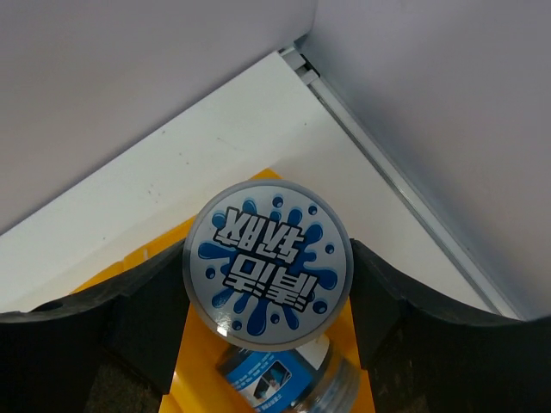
From the lens, point <113, 222> is about 0.261 metres away.
The distance from the camera to point <62, 258> comes out to 0.255 metres.
Point <256, 182> appears at a camera distance of 0.118 metres.
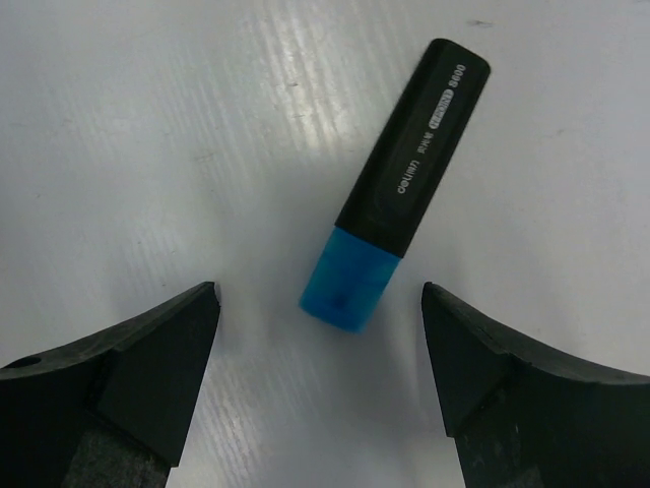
From the lens, point <82, 297> is about 0.148 metres away.
The distance from the camera to point <577, 26> comes out to 0.142 metres.
Point <84, 219> appears at a camera distance of 0.144 metres.
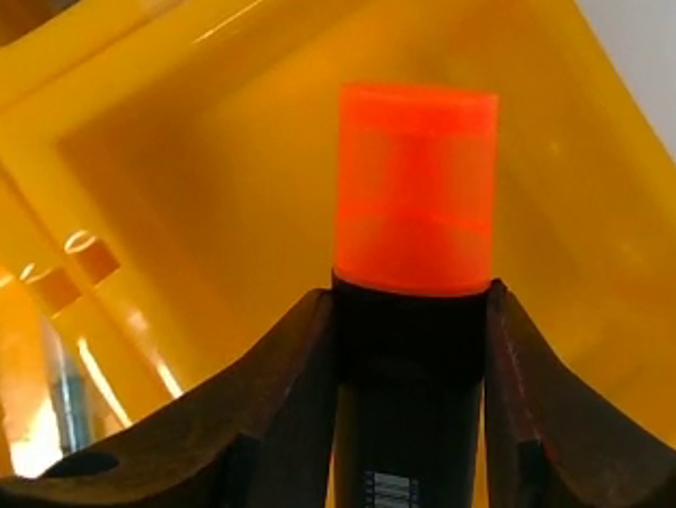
From the lens, point <625, 121> is about 0.186 metres away.
The distance from the camera to point <67, 168> comes out to 0.176 metres.
Point <194, 229> appears at a camera distance of 0.252 metres.
